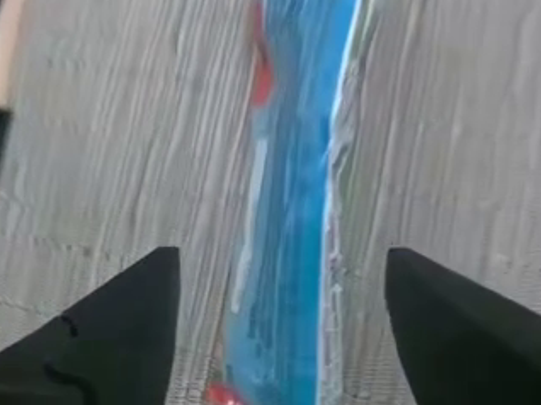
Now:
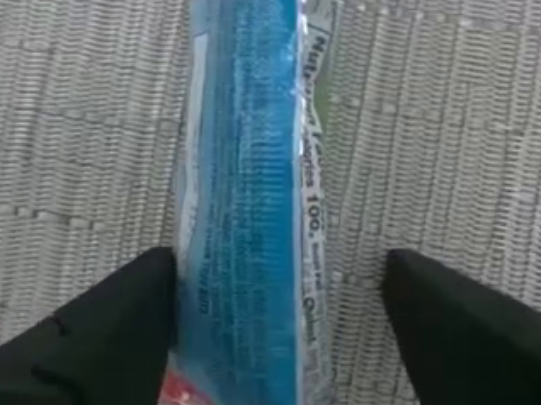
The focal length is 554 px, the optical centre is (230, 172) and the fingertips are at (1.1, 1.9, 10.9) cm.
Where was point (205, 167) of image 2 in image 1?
[259, 235]
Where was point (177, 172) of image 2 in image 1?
[240, 236]
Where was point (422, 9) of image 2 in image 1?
[424, 120]
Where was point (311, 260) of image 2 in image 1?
[331, 305]
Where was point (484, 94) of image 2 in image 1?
[471, 183]
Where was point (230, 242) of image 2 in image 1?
[275, 288]
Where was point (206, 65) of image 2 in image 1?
[265, 162]
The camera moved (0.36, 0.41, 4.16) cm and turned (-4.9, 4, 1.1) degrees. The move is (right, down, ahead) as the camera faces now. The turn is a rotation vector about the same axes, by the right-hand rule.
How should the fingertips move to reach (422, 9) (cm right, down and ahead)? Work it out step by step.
Match in image 1: (424, 120)
Lens distortion: small
Corrected for the turn = (424, 120) rotated by (4.9, -4, -1.1) degrees = (382, 70)
Parallax in y = 70 − 9 = 61 px
Pixels from centre = 70 − 172 = -102 px
Depth = (focal length × move down − pixels from centre × move ahead) ÷ parallax = (554 × 0.41 − (-102) × 4.16) ÷ 61 = (227.14 − (-424.32)) ÷ 61 = 651.46 ÷ 61 = 10.7 cm
Right of the camera = (x − centre x) × depth ÷ focal length = (422 − 230) × 10.7 ÷ 554 = 3.7 cm
Down from the camera = (y − centre y) × depth ÷ focal length = (9 − 172) × 10.7 ÷ 554 = -3.1 cm
Offset = (right, down, depth) − fingertips = (3.7, -3.1, 10.7) − (1.1, 1.9, 10.9) = (2.6, -5.0, -0.2) cm
Is that point where the fingertips would close? no
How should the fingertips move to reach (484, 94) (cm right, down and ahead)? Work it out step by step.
Match in image 1: (471, 183)
Lens distortion: small
Corrected for the turn = (471, 183) rotated by (4.9, -4, -1.1) degrees = (426, 132)
Parallax in x = 426 − 484 = -58 px
Pixels from centre = 426 − 230 = 196 px
Depth = (focal length × move right − pixels from centre × move ahead) ÷ parallax = (554 × 0.36 − 196 × 4.16) ÷ (-58) = (199.44 − 815.36) ÷ (-58) = -615.92 ÷ (-58) = 10.6 cm
Right of the camera = (x − centre x) × depth ÷ focal length = (484 − 230) × 10.6 ÷ 554 = 4.9 cm
Down from the camera = (y − centre y) × depth ÷ focal length = (94 − 172) × 10.6 ÷ 554 = -1.5 cm
Offset = (right, down, depth) − fingertips = (4.9, -1.5, 10.6) − (1.1, 1.9, 10.9) = (3.8, -3.4, -0.3) cm
Is that point where the fingertips would close? no
